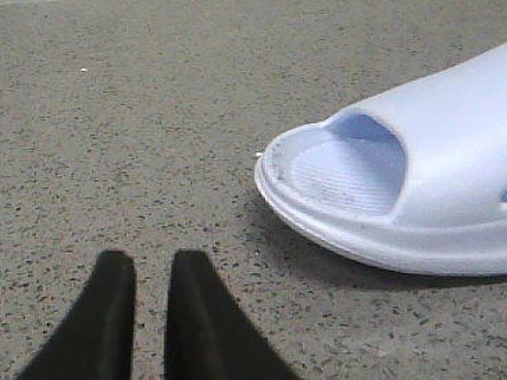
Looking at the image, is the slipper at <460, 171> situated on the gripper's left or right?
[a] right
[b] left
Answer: a
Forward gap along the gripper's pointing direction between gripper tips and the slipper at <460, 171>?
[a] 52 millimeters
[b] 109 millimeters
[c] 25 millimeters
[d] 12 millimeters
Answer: b
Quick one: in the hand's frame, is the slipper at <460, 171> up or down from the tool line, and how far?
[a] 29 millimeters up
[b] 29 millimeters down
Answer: b
